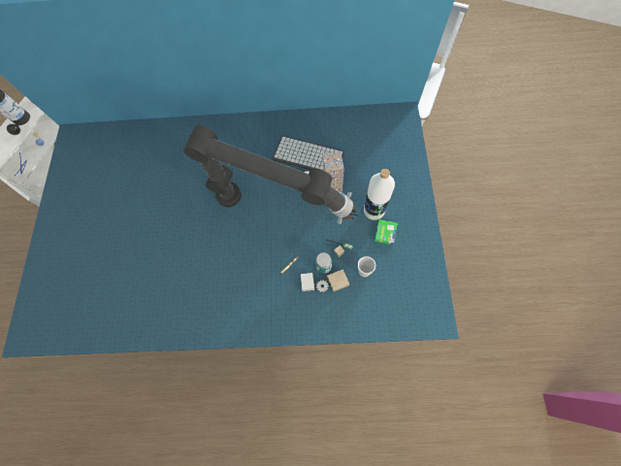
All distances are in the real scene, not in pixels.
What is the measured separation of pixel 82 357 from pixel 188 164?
143.8 cm

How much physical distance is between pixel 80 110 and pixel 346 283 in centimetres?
144.5

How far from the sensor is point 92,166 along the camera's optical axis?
63.68 inches

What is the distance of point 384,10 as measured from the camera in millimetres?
1215

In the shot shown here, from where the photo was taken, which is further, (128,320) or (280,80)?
(280,80)

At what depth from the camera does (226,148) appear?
112.8 cm

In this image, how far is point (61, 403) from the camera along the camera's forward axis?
80.35 inches

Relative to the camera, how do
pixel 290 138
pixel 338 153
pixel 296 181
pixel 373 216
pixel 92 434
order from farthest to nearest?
pixel 92 434 → pixel 290 138 → pixel 373 216 → pixel 338 153 → pixel 296 181

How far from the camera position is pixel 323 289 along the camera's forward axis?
1349 mm

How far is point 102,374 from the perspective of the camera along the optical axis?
2.085m

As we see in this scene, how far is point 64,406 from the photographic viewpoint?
2035 mm

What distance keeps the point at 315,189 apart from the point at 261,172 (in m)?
0.185

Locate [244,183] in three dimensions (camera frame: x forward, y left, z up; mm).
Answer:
(1549, 291, 219)

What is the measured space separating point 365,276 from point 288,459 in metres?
1.217

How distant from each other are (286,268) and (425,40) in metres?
1.019

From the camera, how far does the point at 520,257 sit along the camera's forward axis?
2198 mm

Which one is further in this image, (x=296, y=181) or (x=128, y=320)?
(x=128, y=320)

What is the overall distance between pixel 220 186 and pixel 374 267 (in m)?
0.654

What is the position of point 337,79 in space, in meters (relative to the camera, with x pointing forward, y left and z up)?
(1.503, -0.114, 0.654)

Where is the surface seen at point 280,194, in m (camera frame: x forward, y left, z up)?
(1.520, 0.127, 0.165)

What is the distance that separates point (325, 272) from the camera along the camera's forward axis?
4.500 feet

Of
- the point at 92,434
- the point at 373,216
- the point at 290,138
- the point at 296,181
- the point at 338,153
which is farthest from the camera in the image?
the point at 92,434
